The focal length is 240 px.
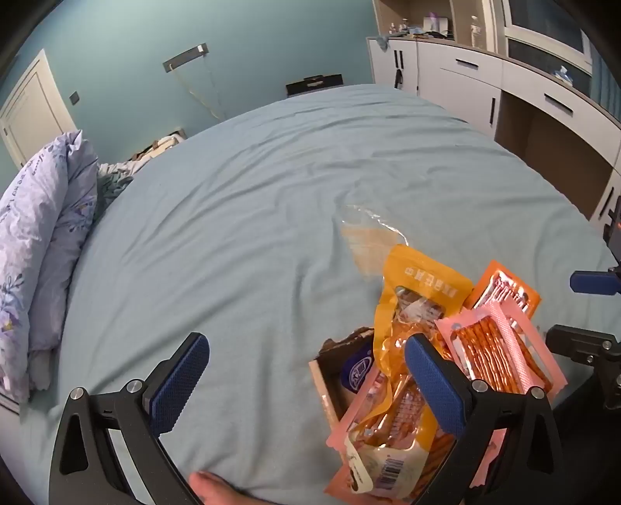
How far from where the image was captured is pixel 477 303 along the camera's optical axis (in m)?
0.163

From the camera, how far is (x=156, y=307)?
0.298 metres

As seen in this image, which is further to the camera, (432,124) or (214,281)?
(432,124)

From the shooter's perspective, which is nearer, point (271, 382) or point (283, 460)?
point (283, 460)

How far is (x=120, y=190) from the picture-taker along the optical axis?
25.91 inches

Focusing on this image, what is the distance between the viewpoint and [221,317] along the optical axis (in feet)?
0.889

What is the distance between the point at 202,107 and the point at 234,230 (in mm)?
1551

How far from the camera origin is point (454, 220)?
278 mm

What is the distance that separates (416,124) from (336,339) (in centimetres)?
54.0

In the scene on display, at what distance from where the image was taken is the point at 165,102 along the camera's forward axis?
117.3 centimetres

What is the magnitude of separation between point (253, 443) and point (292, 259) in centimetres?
21.9

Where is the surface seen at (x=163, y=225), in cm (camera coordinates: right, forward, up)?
(-29.1, 42.0, 8.1)

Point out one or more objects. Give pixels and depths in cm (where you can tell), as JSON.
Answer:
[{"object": "empty clear wrapper", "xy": [369, 229]}, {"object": "orange pack", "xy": [505, 291], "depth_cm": 15.3}, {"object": "folded purple quilt", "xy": [43, 233]}, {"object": "blue bed sheet", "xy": [252, 218], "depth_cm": 36.5}, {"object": "drumstick", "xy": [411, 307]}, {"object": "small cardboard box", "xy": [330, 373]}]

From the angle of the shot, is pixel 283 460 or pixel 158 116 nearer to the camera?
pixel 283 460

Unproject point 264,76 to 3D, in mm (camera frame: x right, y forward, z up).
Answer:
(-284, 1256, 1311)

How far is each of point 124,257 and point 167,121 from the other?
1.490 metres

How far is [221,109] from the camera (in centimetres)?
135.8

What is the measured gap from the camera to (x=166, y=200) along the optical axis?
1.572 feet
